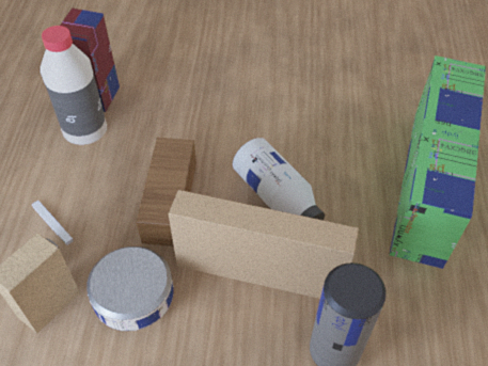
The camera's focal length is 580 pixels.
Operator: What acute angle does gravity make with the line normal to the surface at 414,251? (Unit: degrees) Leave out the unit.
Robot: 90
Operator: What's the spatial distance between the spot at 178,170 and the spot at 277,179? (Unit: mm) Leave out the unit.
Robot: 114
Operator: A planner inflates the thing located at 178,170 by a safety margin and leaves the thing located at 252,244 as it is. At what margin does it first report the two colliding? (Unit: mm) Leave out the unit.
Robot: 4
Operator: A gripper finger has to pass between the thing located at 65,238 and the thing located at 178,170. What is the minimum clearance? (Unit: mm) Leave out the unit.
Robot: 77
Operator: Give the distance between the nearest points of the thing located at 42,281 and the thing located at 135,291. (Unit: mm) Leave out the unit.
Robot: 14
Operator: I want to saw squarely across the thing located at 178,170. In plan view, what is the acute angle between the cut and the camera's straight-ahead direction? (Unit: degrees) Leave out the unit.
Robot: 85
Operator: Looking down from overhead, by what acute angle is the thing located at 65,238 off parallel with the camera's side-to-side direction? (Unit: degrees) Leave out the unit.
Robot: 48
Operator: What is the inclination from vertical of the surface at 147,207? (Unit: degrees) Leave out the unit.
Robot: 90
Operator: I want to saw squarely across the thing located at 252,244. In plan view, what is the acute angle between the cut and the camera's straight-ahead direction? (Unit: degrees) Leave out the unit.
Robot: 15
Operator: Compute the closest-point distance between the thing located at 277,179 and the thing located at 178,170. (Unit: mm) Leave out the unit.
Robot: 48
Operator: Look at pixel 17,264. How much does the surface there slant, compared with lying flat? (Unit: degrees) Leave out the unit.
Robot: 0
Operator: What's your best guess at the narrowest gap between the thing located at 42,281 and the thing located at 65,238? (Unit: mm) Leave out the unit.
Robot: 42
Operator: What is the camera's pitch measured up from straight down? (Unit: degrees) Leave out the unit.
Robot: 38
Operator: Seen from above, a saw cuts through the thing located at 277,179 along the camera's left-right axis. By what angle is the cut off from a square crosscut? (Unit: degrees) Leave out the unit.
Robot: 36
